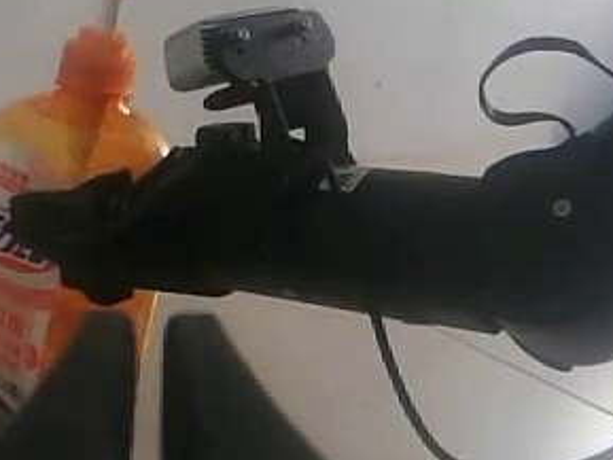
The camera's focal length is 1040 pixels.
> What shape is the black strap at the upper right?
It is a curved, open loop.
> Where along the depth axis is the spot at pixel (410, 378), counting from the camera? A rough figure will do.
81 cm
> Report the depth difference of the spot at pixel (471, 414) with respect to the bottle at (56, 164). A rough figure will do.
31 cm
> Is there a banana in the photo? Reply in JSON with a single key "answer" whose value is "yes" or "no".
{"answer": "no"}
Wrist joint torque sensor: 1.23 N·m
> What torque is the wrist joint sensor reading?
1.23 N·m
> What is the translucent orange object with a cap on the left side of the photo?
A plastic bottle
> Out of the spot at pixel (334, 382) and the spot at pixel (376, 230), which one is the farther away?
The spot at pixel (334, 382)
